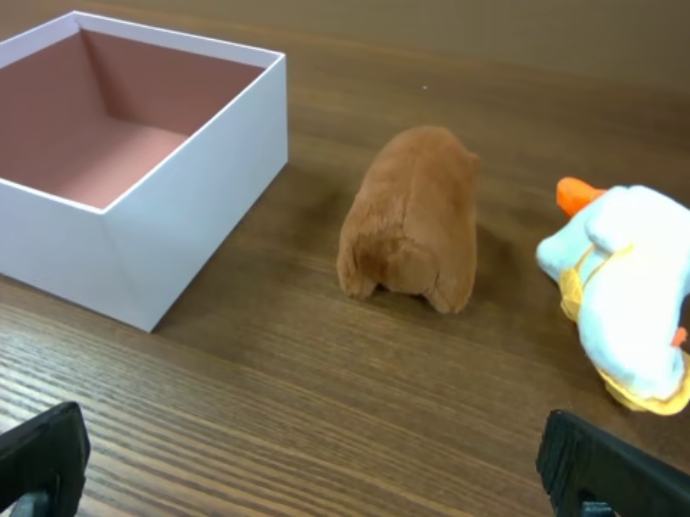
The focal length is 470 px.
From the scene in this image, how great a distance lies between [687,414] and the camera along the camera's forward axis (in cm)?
25.6

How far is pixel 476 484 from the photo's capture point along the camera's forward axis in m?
0.221

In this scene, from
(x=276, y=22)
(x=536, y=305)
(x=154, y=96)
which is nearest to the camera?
(x=536, y=305)

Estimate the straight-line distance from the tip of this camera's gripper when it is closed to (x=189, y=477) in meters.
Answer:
0.151

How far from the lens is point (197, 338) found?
0.870 ft

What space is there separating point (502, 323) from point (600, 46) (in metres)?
0.400

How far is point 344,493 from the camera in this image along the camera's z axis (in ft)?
0.701

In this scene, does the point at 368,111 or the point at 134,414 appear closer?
the point at 134,414

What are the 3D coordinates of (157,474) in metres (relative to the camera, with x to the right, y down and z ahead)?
(-0.087, 0.101, 0.212)

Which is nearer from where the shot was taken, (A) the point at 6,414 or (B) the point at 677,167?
(A) the point at 6,414

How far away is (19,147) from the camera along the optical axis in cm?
34.1

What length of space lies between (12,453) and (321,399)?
0.612ft

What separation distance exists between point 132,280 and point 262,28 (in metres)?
0.470

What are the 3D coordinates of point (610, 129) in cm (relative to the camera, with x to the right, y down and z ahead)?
(25.7, -12.5, 46.2)

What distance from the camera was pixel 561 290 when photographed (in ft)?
0.940

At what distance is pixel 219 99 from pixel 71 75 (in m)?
0.125

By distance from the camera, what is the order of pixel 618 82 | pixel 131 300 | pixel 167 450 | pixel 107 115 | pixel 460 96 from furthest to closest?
1. pixel 618 82
2. pixel 460 96
3. pixel 107 115
4. pixel 131 300
5. pixel 167 450

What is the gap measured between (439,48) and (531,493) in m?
0.500

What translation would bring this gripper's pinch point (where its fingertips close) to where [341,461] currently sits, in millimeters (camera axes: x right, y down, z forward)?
(3, 63, 129)

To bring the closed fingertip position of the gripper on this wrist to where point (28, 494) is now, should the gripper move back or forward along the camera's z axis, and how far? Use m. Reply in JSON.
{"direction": "back", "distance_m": 0.022}

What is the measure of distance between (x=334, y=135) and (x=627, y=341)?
28.7 cm

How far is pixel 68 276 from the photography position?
0.820 ft

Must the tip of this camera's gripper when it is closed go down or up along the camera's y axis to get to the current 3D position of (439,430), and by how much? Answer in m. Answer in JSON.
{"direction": "down", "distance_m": 0.052}

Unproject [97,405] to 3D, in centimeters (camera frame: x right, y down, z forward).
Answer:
(-12.7, 7.6, 23.2)

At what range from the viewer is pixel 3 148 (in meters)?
0.329

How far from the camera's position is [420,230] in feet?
0.803

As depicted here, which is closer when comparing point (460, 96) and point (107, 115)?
point (107, 115)
